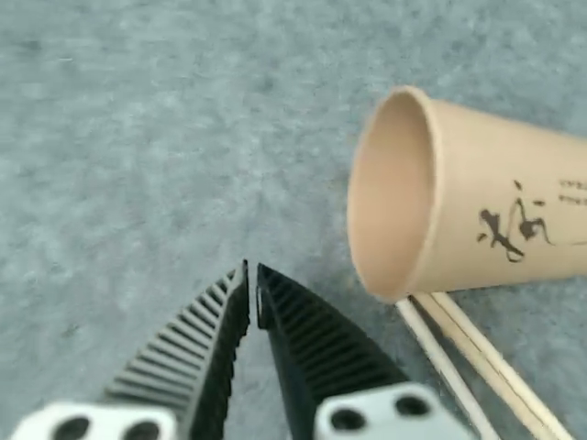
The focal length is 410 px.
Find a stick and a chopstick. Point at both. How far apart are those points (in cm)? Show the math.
Stick: pixel (441, 361), depth ~ 16.1 cm
Chopstick: pixel (455, 324), depth ~ 16.0 cm
Gap in the image plane ~ 1.5 cm
Depth gap = 16.1 - 16.0 = 0.1 cm
Distance = sqrt(gap in the image plane**2 + depth gap**2) = sqrt(1.5**2 + 0.1**2) = 1.5 cm
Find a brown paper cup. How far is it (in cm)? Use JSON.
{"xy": [468, 199], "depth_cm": 10.5}
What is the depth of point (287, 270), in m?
0.174
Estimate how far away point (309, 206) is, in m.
0.178
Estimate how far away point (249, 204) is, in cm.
17.7
